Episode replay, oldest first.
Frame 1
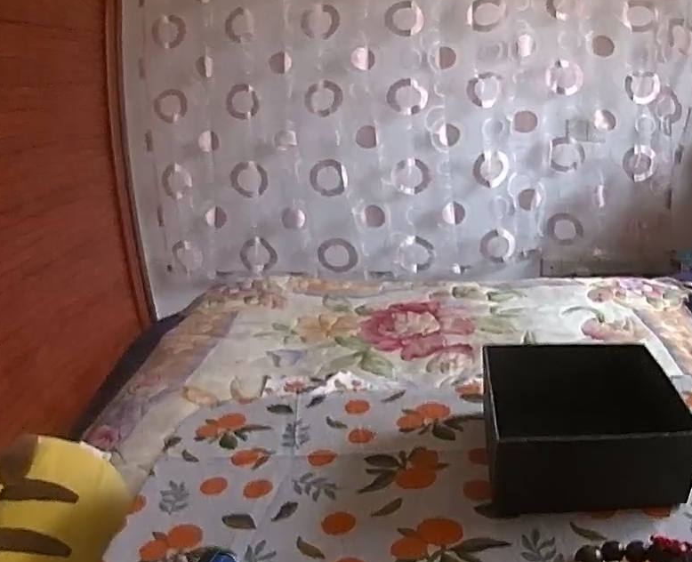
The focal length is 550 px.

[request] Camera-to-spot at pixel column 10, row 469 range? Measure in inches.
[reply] Roughly 18.6 inches.
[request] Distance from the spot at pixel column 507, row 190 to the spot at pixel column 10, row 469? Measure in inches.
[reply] Around 80.2 inches, point to point.
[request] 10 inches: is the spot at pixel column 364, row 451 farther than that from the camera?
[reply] yes
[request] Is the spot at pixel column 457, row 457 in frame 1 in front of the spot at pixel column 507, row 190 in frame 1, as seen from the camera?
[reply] yes
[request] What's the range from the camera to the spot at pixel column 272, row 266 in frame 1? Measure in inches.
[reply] I'd estimate 92.2 inches.
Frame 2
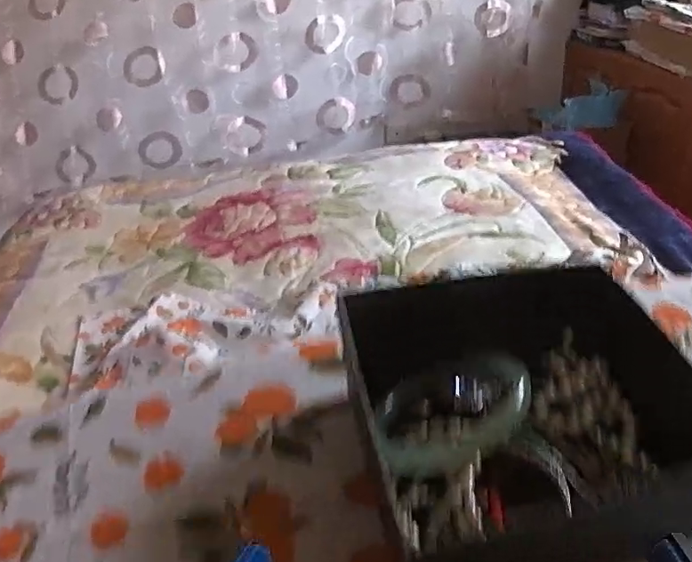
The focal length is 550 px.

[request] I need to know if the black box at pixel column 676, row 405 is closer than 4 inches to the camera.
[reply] no
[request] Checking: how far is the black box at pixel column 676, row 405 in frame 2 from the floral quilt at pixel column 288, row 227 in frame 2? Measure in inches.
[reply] Around 35.8 inches.
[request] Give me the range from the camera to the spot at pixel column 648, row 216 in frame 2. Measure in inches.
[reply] Its depth is about 40.1 inches.
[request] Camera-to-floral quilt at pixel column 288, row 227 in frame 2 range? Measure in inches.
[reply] It's roughly 41.3 inches from the lens.
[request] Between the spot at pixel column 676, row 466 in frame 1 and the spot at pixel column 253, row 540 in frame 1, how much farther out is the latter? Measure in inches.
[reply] Depth difference is 1.7 inches.
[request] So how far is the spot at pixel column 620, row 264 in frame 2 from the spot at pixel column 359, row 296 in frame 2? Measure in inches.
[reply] It's about 27.7 inches.
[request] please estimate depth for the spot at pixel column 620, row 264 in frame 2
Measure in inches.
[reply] Depth: 31.3 inches.
